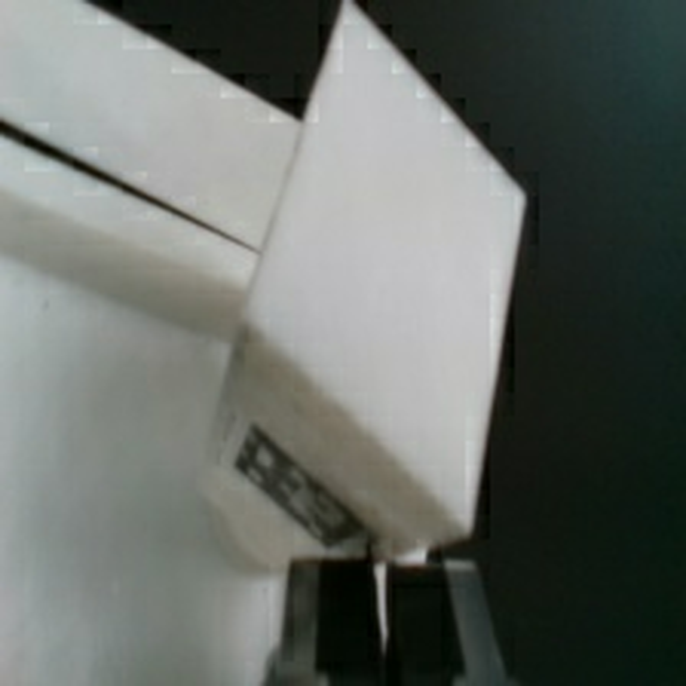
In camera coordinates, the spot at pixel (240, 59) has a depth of 14.2 centimeters.
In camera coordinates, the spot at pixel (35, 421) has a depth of 14.9 centimeters.
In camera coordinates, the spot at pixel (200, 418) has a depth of 15.3 centimeters.
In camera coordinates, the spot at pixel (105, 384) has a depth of 15.0 centimeters.
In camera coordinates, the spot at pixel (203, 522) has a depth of 15.8 centimeters.
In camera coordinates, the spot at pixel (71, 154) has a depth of 11.7 centimeters.
